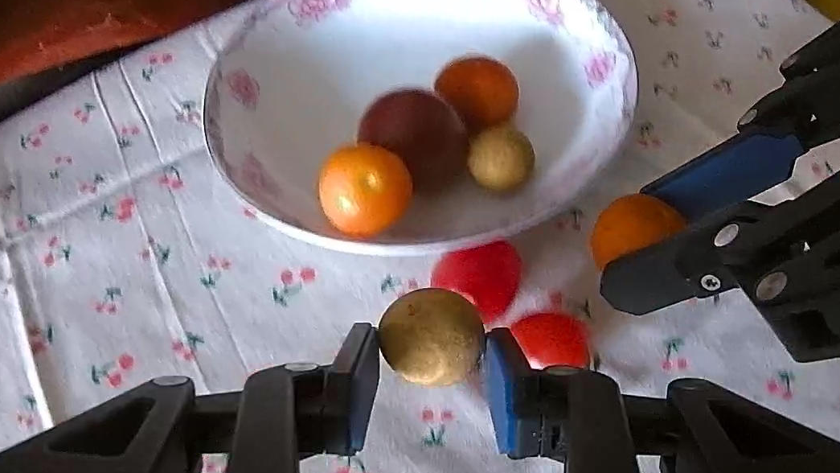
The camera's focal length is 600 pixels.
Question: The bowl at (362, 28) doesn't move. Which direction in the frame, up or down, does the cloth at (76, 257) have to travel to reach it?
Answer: up

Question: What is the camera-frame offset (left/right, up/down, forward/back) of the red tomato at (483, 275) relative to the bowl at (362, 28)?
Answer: 5.2 centimeters right, 11.1 centimeters down, 9.8 centimeters back

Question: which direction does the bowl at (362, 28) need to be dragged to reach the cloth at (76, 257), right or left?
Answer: left

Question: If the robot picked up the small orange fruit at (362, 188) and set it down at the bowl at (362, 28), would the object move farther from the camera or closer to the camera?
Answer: farther

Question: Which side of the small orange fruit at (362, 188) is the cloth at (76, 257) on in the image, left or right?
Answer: left

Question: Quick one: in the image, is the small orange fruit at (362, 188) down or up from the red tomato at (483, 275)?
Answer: up

